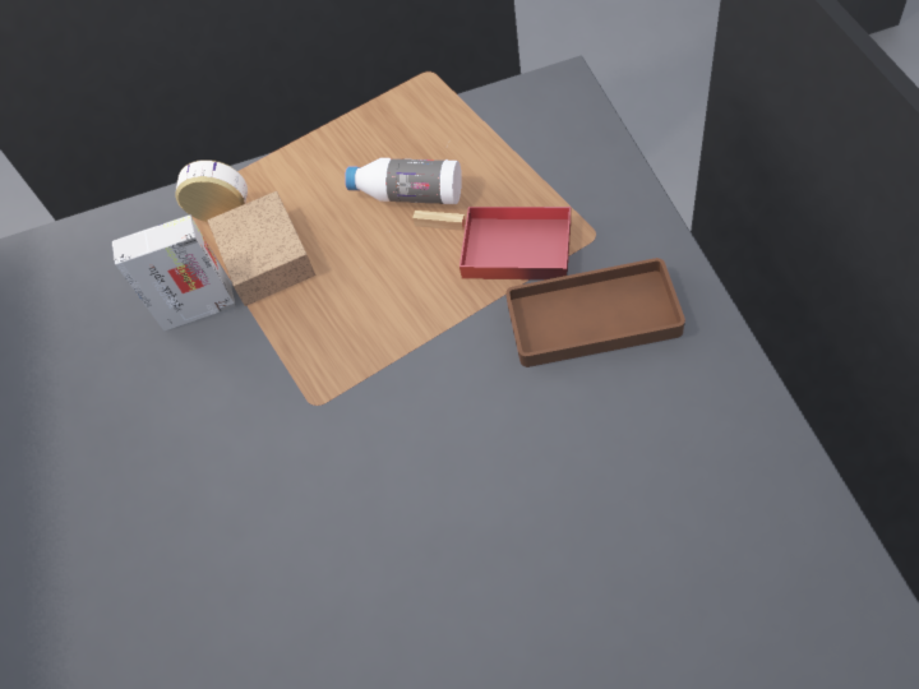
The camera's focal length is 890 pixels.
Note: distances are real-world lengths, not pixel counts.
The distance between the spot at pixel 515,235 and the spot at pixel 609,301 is 15 cm.
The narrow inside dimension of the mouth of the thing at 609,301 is 9 cm.
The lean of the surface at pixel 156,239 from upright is 90°.
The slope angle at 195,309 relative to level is 90°.
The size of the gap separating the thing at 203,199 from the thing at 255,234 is 1 cm.
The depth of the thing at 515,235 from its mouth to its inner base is 2 cm.
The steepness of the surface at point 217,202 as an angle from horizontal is 90°.
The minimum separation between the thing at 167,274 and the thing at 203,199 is 10 cm.
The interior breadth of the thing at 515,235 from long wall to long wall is 9 cm.
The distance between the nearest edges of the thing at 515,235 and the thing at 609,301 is 1 cm.
